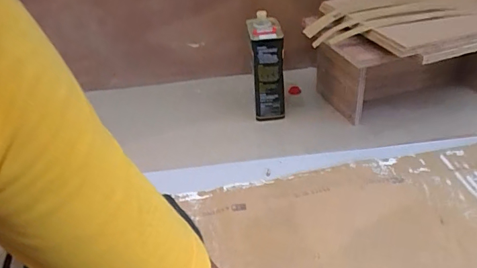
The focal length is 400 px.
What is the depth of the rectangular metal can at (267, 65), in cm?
116.1
